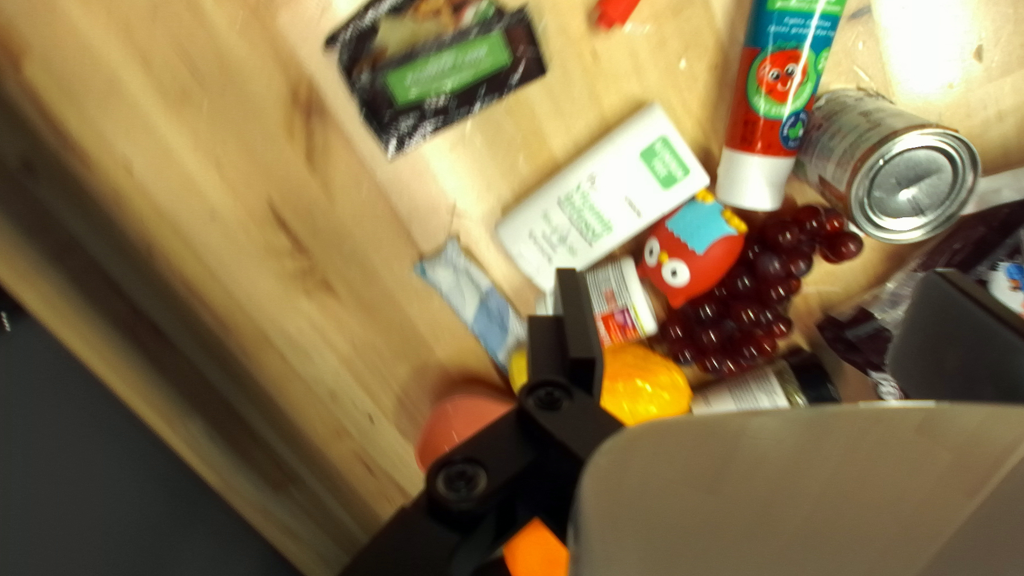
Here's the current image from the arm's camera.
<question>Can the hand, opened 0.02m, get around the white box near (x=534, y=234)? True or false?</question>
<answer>False</answer>
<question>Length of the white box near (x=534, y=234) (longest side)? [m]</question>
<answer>0.115m</answer>
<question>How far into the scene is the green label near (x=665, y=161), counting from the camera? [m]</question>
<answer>0.301m</answer>
